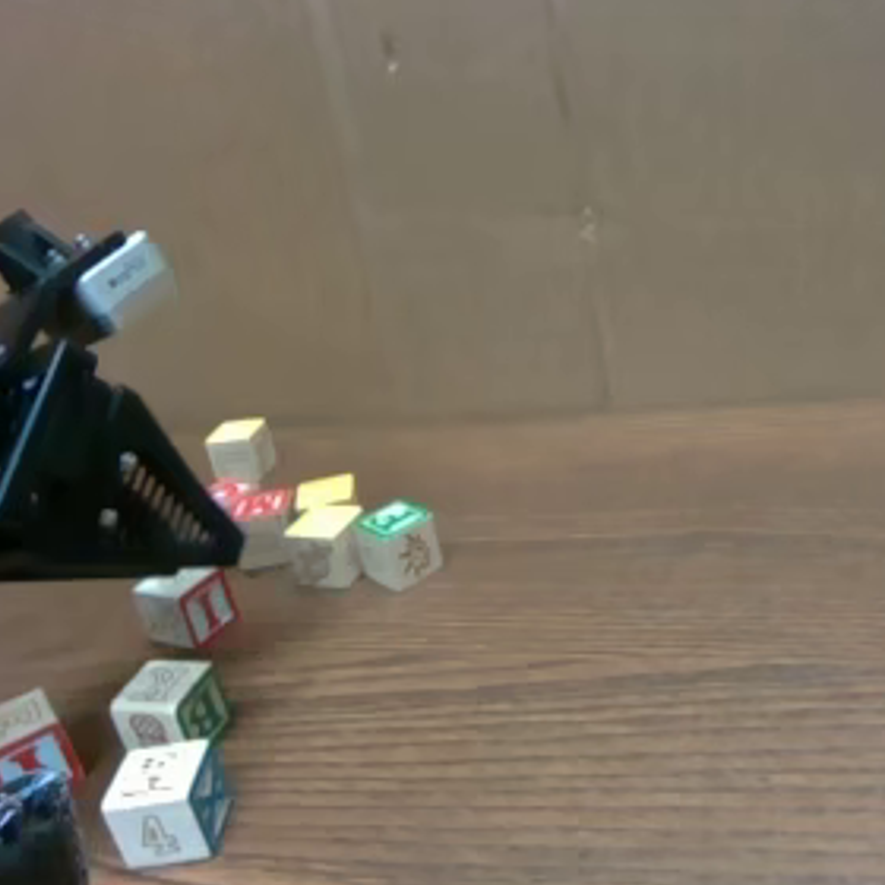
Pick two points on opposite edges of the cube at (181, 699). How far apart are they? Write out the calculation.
True size: about 4.2 cm
Endpoints: (111, 708), (224, 695)
Size in pixels = sqrt((224 - 111)^2 + (708 - 695)^2) = 114 px
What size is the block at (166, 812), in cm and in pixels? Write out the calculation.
True size: about 4.0 cm
Endpoints: (156, 746), (175, 861)
Size in pixels = sqrt((175 - 156)^2 + (861 - 746)^2) = 117 px
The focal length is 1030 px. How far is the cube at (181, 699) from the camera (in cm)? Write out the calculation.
Distance from the camera = focal length * true size / size in pixels = 1030 * 4.2 / 114 = 37.9 cm
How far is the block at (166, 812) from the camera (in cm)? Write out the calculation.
Distance from the camera = focal length * true size / size in pixels = 1030 * 4.0 / 117 = 35.2 cm
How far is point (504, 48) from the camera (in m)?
0.573
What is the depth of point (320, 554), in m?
0.503
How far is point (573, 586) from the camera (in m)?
0.479
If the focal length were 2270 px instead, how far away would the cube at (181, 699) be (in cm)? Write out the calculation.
Distance from the camera = focal length * true size / size in pixels = 2270 * 4.2 / 114 = 83.6 cm
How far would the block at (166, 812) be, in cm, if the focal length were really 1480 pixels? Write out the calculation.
Distance from the camera = focal length * true size / size in pixels = 1480 * 4.0 / 117 = 50.6 cm
